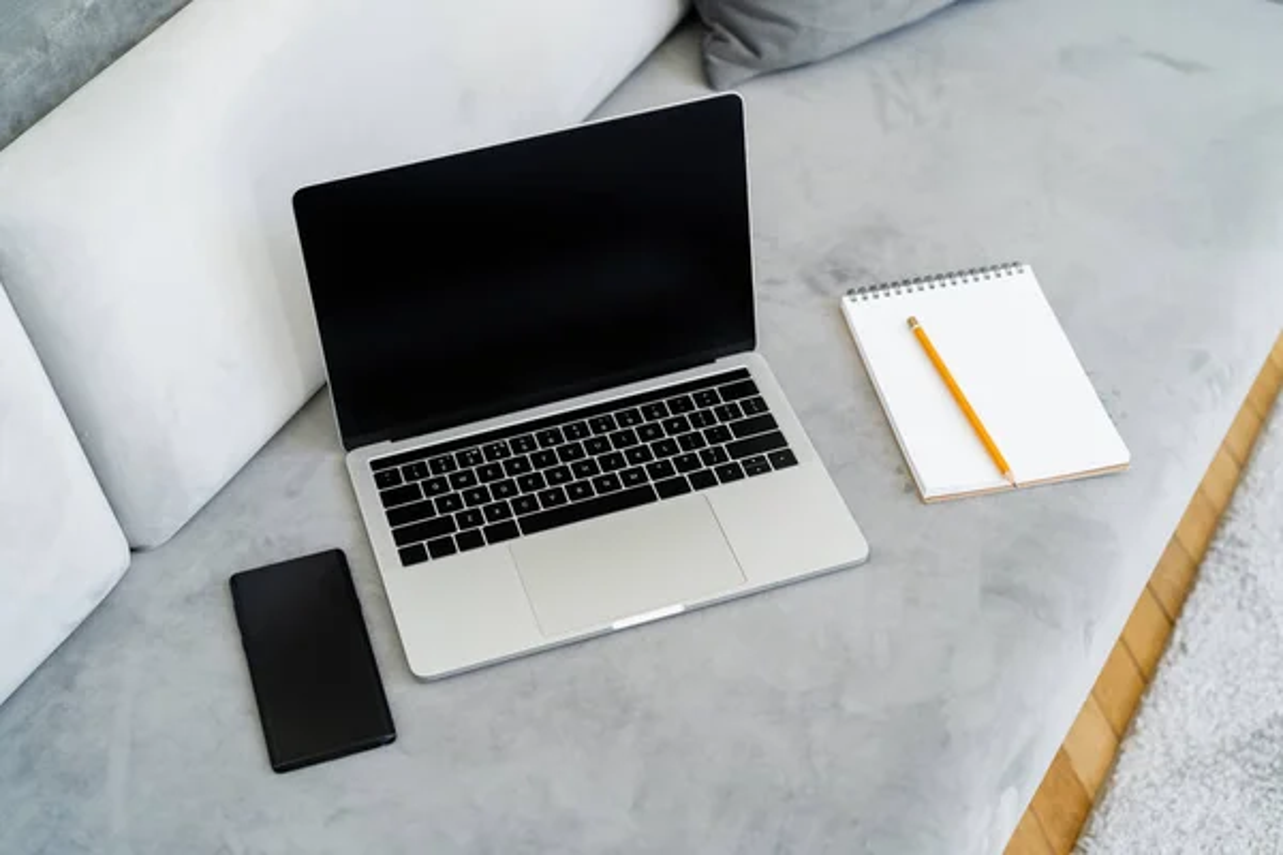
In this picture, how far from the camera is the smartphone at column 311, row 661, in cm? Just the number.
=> 136
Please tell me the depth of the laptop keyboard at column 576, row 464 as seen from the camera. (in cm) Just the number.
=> 145
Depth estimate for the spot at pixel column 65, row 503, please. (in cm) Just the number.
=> 133
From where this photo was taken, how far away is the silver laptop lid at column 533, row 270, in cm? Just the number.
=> 145
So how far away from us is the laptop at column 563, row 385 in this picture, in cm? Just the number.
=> 149
